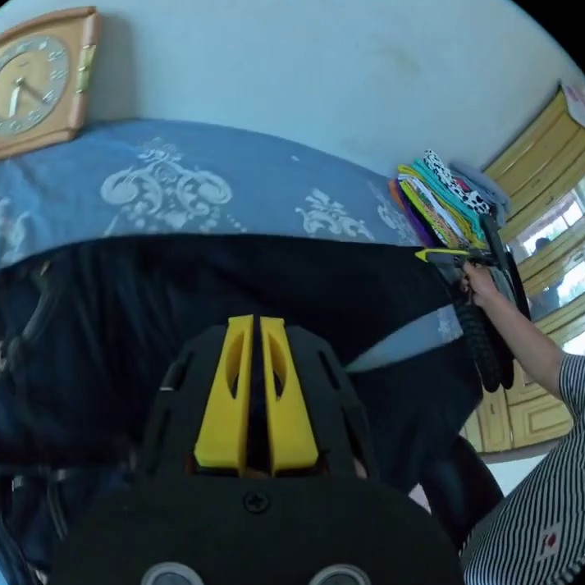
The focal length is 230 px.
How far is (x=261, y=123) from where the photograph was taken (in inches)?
32.53

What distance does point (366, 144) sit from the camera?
1101mm

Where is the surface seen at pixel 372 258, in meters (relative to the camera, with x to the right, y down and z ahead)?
(0.248, -0.109, 0.695)

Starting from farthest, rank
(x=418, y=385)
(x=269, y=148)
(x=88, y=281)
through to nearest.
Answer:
1. (x=269, y=148)
2. (x=418, y=385)
3. (x=88, y=281)

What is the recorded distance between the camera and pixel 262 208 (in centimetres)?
55.9

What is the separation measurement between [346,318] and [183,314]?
1.109 feet

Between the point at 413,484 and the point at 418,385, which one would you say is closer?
the point at 413,484

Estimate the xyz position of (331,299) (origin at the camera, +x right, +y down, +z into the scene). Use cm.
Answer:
(8.5, 1.3, 50.6)

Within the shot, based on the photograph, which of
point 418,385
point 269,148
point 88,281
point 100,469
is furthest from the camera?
point 269,148

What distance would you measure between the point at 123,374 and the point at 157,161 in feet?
1.714

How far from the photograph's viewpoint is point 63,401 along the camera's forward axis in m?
0.167

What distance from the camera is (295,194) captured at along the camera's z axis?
26.35 inches

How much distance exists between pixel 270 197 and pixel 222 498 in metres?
0.639

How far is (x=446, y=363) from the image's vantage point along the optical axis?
63.4 centimetres

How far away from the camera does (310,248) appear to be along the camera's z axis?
558 mm

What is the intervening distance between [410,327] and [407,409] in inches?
9.81

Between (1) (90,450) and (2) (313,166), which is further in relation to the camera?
(2) (313,166)

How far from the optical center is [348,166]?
3.551ft

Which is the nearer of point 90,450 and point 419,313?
point 90,450

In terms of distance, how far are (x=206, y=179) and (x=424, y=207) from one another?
1.006 meters

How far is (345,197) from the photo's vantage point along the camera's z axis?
0.844m

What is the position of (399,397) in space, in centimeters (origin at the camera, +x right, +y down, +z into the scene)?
(25.2, 22.7, 46.1)

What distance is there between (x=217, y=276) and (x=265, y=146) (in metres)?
0.628
